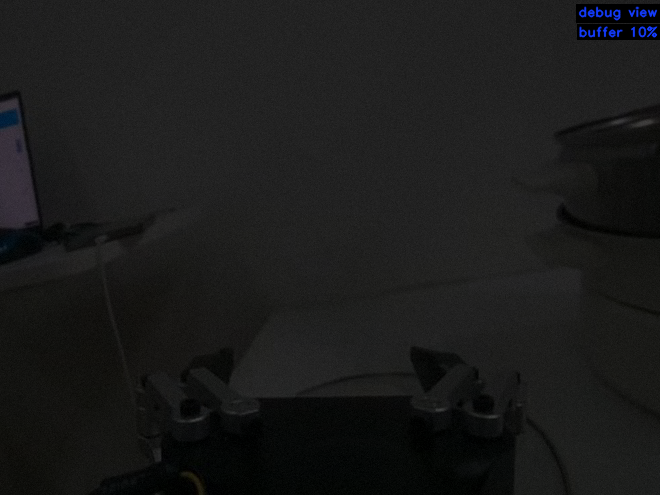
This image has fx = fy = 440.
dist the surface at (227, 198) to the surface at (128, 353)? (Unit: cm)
roughly 38.8 cm
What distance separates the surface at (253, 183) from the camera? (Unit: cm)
I'd estimate 74.5 cm.
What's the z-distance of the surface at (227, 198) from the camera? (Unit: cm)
The surface at (227, 198) sits about 75.8 cm away.
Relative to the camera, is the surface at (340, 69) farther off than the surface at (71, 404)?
No
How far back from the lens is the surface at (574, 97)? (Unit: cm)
64.8 cm.
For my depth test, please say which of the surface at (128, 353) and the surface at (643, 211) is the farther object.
The surface at (128, 353) is further.
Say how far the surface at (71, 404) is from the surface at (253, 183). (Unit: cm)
63.7 cm or so.
